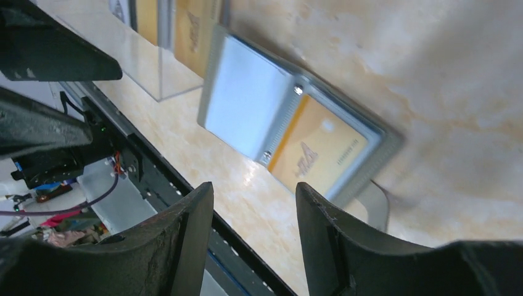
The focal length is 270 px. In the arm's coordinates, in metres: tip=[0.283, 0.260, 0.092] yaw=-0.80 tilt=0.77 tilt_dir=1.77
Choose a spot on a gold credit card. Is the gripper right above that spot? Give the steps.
Gold credit card: at (198, 12)
Going straight down, the gripper lands at: (314, 144)
Offset right in the image: about -0.122 m
Offset up in the image: about 0.085 m
Image right, in the arm's axes = (cos(yaw), sin(yaw)) = (cos(-0.80), sin(-0.80)) = (0.697, -0.717)
Image up, in the arm's axes = (-sin(yaw), cos(yaw)) = (0.717, 0.697)
Move = offset right * image right + offset up * image up = -0.122 * (0.697, -0.717) + 0.085 * (0.717, 0.697) = (-0.024, 0.147) m
Target = tip + move = (0.283, 0.260) + (-0.024, 0.147) = (0.259, 0.407) m
Length of the move = sqrt((-0.024)^2 + 0.147^2) = 0.149 m
Lined up (within 0.02 m)? 0.149 >= 0.02, so no
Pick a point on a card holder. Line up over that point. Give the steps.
Card holder: at (275, 112)
Going straight down, the gripper lands at: (314, 144)
Offset right in the image: about -0.036 m
Offset up in the image: about 0.016 m
Image right, in the arm's axes = (cos(yaw), sin(yaw)) = (cos(-0.80), sin(-0.80)) = (0.697, -0.717)
Image up, in the arm's axes = (-sin(yaw), cos(yaw)) = (0.717, 0.697)
Move = offset right * image right + offset up * image up = -0.036 * (0.697, -0.717) + 0.016 * (0.717, 0.697) = (-0.014, 0.037) m
Target = tip + move = (0.283, 0.260) + (-0.014, 0.037) = (0.269, 0.297) m
Length of the move = sqrt((-0.014)^2 + 0.037^2) = 0.040 m
Lined up before moving (within 0.02 m)? 0.040 >= 0.02, so no
